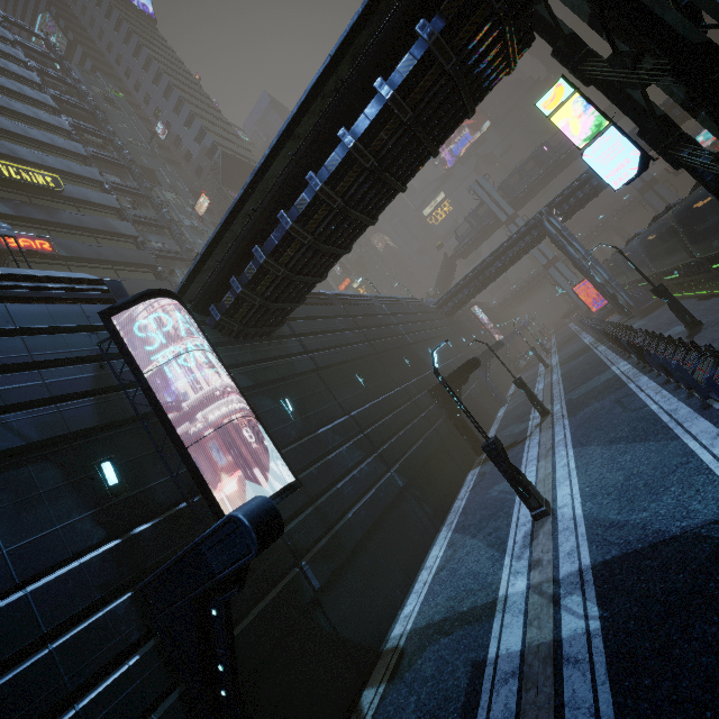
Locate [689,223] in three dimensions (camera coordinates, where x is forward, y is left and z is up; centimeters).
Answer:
(1778, -1631, 675)

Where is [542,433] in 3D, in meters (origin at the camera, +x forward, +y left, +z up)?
(17.33, -8.80, -3.55)

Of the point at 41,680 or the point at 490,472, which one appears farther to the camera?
the point at 490,472

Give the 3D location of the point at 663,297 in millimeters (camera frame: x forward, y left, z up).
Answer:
(16641, -14067, 2886)

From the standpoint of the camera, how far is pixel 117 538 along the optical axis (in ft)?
24.0

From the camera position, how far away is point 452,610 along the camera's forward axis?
356 inches

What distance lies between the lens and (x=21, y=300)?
9203 millimetres

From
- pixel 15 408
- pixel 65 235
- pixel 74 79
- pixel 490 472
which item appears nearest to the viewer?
pixel 15 408

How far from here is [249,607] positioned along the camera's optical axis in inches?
309

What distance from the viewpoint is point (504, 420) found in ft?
85.0

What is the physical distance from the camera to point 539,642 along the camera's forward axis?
638 centimetres

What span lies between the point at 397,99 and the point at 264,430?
9250mm

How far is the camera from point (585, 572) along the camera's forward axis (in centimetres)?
720

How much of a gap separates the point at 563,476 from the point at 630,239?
26.7 metres

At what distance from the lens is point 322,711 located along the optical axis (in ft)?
25.4

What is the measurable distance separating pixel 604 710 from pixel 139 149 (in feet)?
180

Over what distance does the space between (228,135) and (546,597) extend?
62698mm

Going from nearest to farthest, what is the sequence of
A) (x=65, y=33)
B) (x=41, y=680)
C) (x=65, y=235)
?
(x=41, y=680)
(x=65, y=235)
(x=65, y=33)

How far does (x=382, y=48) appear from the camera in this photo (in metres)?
8.21

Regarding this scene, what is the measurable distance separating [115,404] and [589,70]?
44.9ft

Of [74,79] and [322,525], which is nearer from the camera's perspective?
[322,525]

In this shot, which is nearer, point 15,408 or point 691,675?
point 691,675

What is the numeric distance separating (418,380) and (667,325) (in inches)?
554
